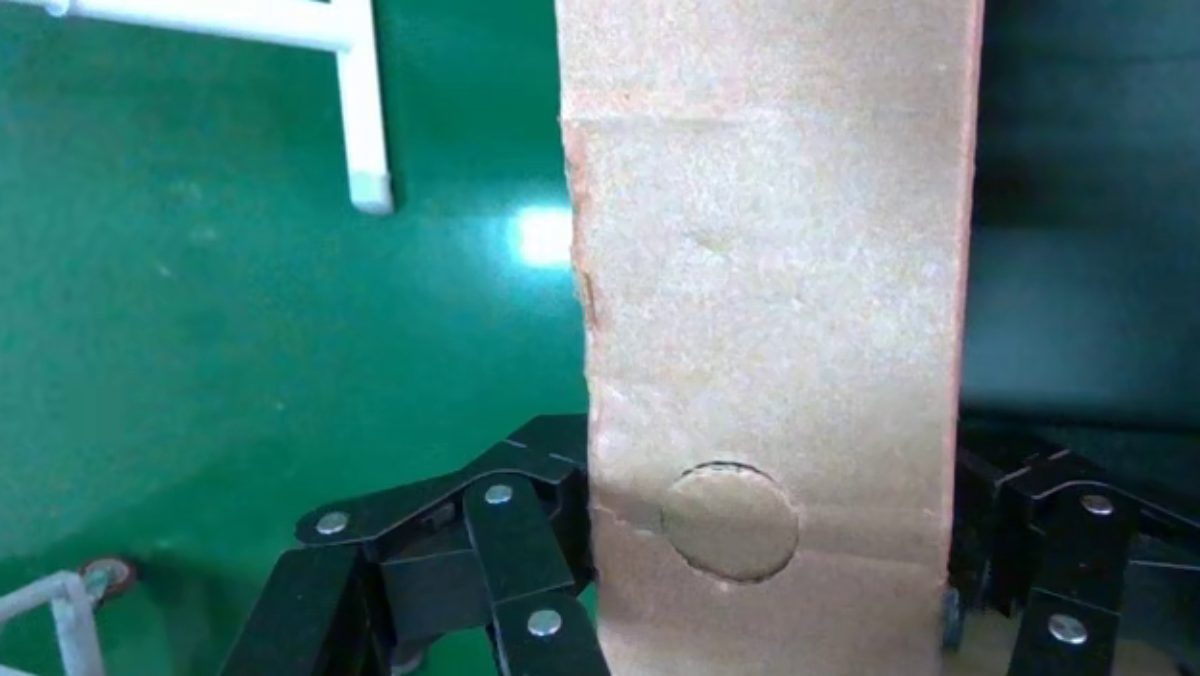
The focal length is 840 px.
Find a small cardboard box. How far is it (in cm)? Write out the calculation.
Location: (770, 371)
Opposite edges: (586, 321), (962, 321)
Span in the image = 962 - 586 = 376 px
Real span: about 5.3 cm
Distance = focal length * real span / span in the image = 840 * 5.3 / 376 = 11.8 cm
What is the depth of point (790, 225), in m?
0.114
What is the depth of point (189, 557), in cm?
200.1
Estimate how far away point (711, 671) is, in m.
0.134
